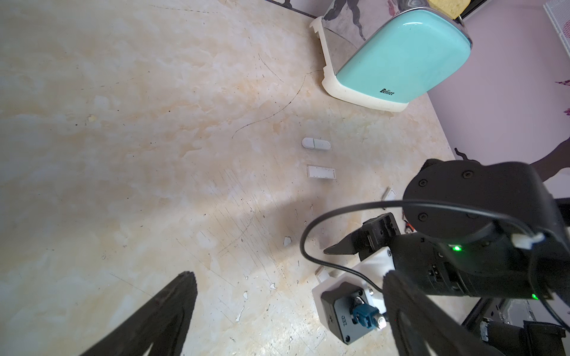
**If this image were rotated 180 degrees, which side of the gripper would the white rounded usb drive seen at 315,144 be on, right or left?**
Left.

**Swiping the white rectangular usb drive seen at 321,172 away from the gripper: right or left, from the camera's view?**
Right.

